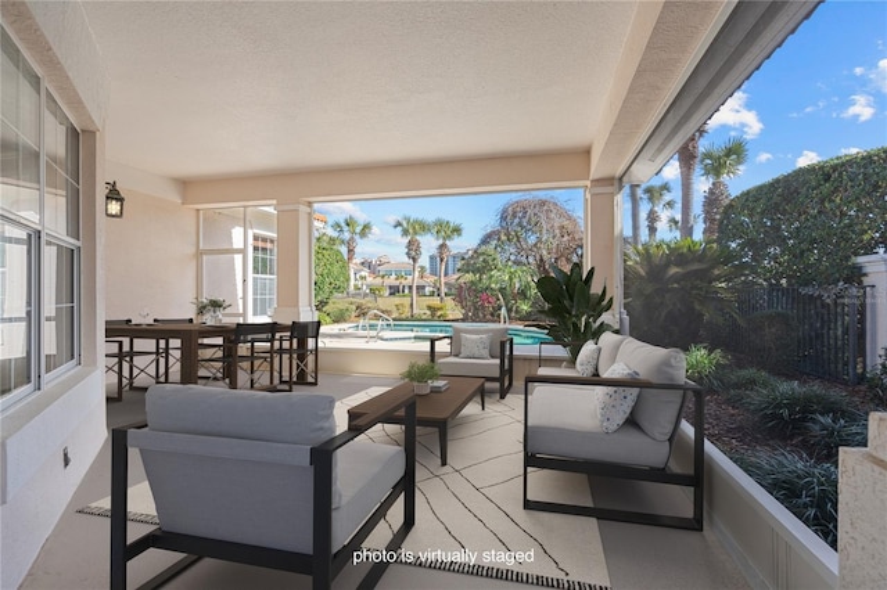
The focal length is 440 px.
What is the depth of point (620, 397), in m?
2.279
